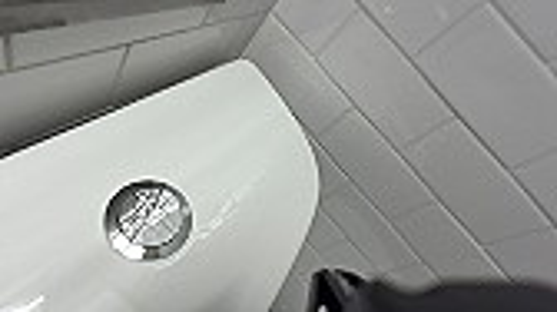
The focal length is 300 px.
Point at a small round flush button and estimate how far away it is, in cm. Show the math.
Position in the image: (147, 220)
Endpoints: (149, 180), (149, 260)
Apparent size = 260 - 180 = 80 px
Actual size ≈ 5.8 cm
Depth = focal length × actual size / apparent size = 300 × 5.8 / 80 = 21.8 cm
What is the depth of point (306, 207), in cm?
30.5
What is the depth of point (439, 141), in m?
0.33
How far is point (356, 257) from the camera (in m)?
0.48
